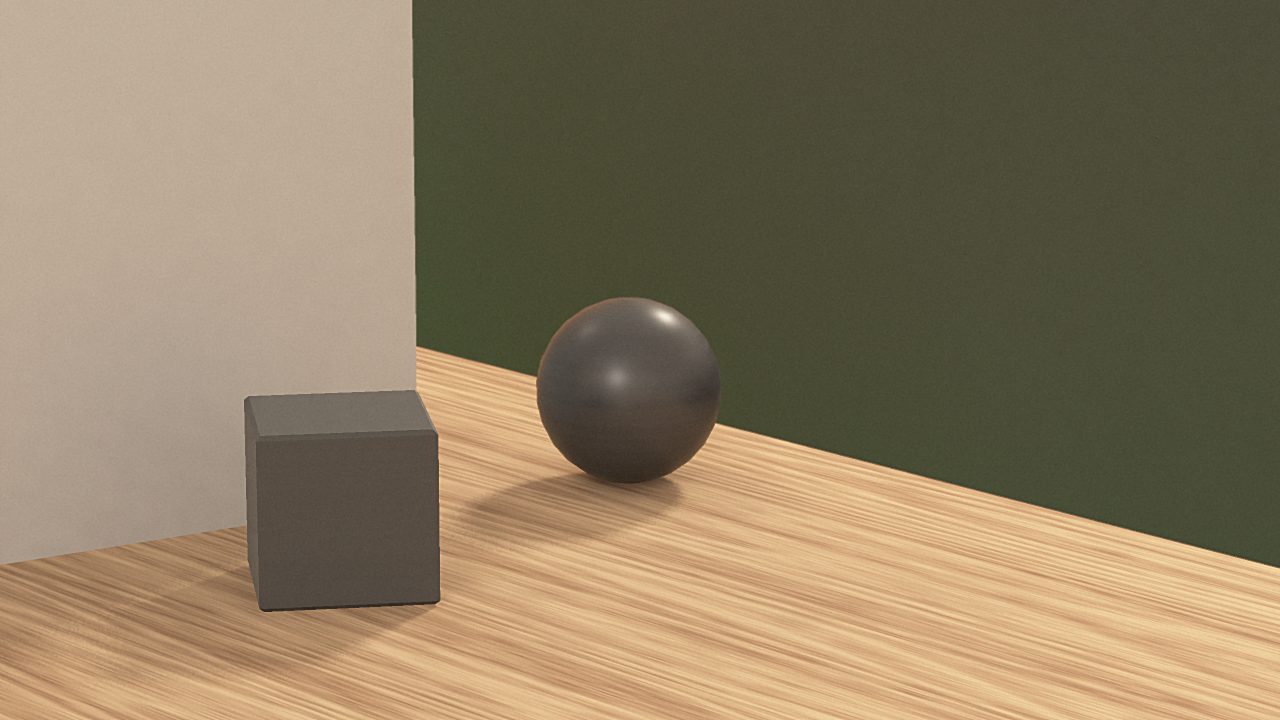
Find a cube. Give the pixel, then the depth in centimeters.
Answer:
(342, 500), 91.0 centimeters

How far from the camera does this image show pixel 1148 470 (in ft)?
4.768

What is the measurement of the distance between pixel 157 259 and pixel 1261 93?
551mm

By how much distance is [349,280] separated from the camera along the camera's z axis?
992 millimetres

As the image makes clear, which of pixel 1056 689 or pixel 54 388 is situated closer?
pixel 1056 689

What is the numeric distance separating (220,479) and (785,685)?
191mm

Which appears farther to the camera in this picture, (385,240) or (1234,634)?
(385,240)

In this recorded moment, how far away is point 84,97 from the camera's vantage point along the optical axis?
3.090 ft

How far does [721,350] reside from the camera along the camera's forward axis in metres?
1.620

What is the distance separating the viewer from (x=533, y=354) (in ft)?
5.617

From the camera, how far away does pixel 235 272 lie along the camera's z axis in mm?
974

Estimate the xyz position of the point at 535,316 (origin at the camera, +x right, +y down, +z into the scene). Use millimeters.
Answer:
(-46, -19, 1707)

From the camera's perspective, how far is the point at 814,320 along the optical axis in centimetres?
157.5

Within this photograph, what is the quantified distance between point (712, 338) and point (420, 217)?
7.69 inches

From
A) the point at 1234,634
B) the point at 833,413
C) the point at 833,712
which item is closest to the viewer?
the point at 833,712

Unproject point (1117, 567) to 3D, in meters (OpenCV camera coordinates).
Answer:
(0.118, 0.051, 0.952)

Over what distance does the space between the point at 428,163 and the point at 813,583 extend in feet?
2.734

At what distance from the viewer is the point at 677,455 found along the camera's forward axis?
1016mm
